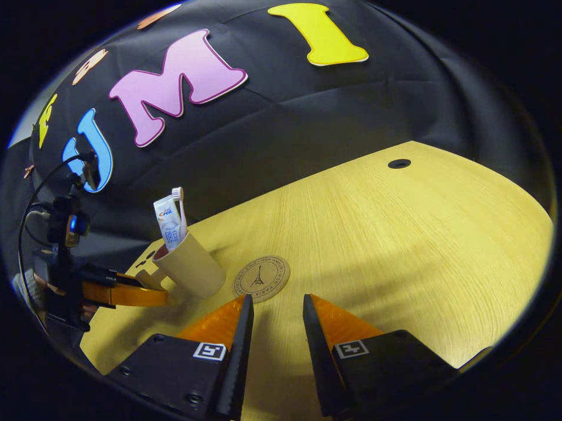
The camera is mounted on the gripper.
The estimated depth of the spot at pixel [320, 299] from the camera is 5 in.
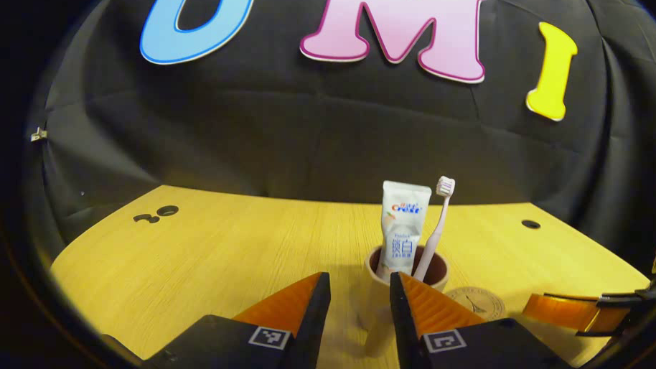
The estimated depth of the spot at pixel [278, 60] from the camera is 13 in.
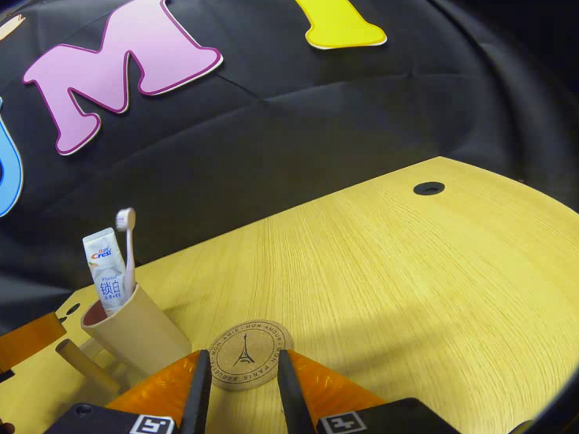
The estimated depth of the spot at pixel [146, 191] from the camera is 17 in.
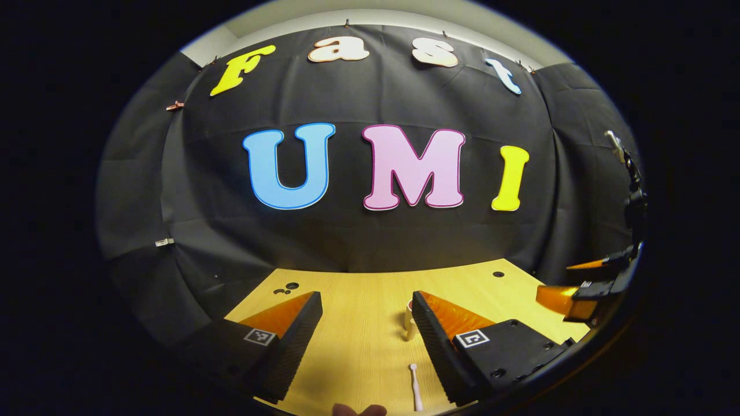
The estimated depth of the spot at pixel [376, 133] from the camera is 21 in.
